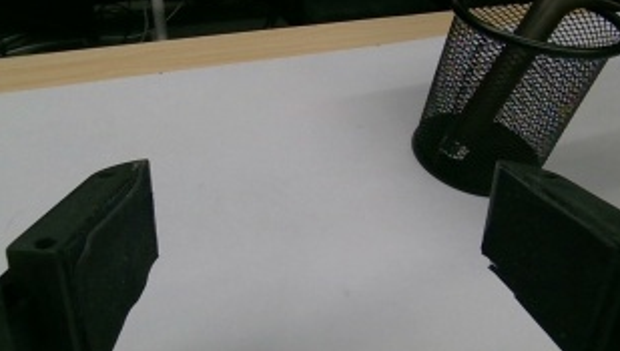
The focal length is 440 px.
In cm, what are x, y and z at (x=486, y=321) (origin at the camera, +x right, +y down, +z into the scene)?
(8.3, 6.9, 20.6)

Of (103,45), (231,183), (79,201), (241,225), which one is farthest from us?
(103,45)

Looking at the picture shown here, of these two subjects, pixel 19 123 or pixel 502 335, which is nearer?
pixel 502 335

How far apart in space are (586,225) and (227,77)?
0.306m

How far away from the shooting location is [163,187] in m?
0.249

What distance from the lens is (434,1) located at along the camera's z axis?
1.212m

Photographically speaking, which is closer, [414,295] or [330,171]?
[414,295]

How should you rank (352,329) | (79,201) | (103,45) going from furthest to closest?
1. (103,45)
2. (352,329)
3. (79,201)

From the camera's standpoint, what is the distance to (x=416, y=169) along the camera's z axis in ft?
0.934

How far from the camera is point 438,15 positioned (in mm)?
531

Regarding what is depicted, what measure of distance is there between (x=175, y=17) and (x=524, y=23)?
1925mm

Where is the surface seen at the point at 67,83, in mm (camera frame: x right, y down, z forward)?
(-199, -75, 348)

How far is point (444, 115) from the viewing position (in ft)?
0.850

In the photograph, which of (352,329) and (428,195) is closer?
(352,329)

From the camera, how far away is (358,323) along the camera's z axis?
0.198 meters

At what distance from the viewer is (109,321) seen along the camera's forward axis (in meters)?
0.078

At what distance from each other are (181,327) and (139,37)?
1788mm

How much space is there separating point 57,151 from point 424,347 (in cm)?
23.6

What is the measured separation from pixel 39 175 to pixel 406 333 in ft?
0.715

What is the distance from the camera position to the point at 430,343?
0.638 feet

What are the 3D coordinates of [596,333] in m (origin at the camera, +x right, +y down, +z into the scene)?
(0.048, 0.027, 0.074)

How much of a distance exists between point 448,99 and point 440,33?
0.265m

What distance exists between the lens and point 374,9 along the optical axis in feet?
3.471
